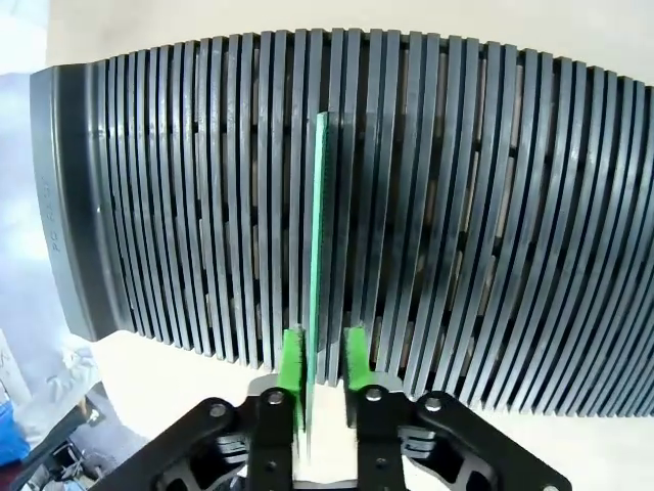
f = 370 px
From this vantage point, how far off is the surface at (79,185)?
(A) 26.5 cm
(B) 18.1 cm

(B)

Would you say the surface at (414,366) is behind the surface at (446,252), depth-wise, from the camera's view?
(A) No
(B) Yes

(B)

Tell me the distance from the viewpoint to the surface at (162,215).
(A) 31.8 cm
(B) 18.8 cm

(B)

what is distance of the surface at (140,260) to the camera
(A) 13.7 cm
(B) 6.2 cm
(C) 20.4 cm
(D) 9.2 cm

(C)

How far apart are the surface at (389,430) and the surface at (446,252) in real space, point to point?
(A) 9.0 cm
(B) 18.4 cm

(A)

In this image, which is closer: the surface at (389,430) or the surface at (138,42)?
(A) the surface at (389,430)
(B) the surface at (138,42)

(A)

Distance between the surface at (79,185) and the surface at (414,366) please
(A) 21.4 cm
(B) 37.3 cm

(A)

